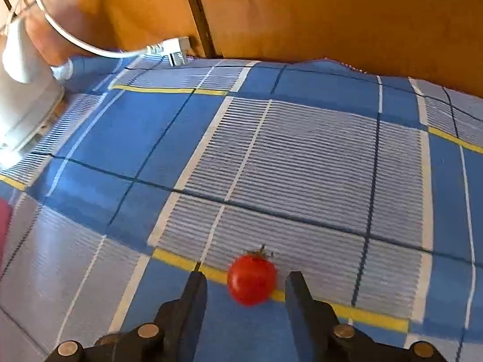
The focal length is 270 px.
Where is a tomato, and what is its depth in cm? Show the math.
Pixel: (252, 273)
Opposite edges: (229, 291), (274, 266)
Size in the image = sqrt((274 - 229)^2 + (291 - 266)^2) = 51 px
Actual size ≈ 2.7 cm
Distance from the camera = focal length * actual size / size in the image = 270 * 2.7 / 51 = 14.3 cm
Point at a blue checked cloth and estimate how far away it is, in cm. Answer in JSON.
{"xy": [440, 219], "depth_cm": 15.0}
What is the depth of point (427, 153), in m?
0.176
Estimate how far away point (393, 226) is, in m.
0.155
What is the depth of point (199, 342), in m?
0.141
